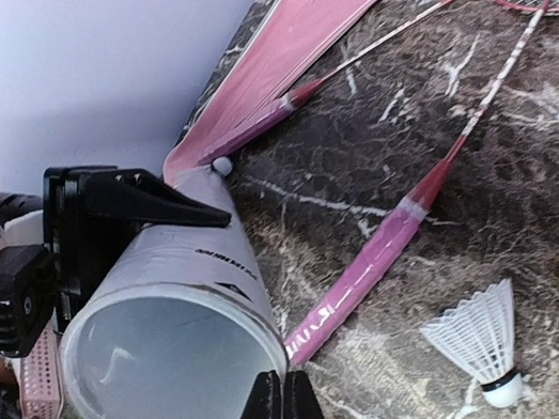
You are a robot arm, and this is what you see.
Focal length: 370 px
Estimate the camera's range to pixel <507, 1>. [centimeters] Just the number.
25.3
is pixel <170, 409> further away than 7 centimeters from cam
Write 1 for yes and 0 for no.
1
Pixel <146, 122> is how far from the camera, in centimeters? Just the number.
66.0
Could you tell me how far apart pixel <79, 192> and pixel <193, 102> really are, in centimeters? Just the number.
57.1
